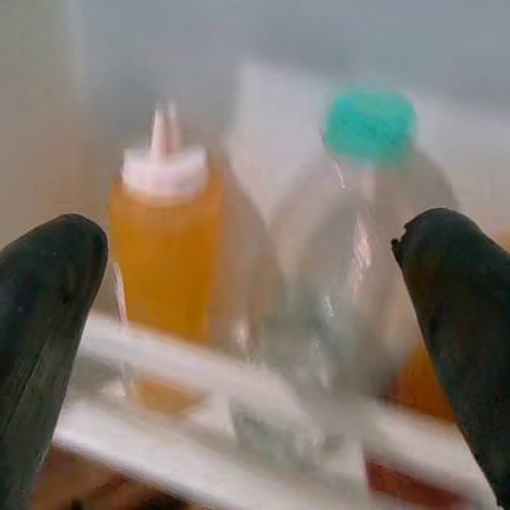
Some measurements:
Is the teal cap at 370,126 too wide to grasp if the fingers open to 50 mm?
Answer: No
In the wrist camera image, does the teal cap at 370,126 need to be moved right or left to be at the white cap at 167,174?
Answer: Left
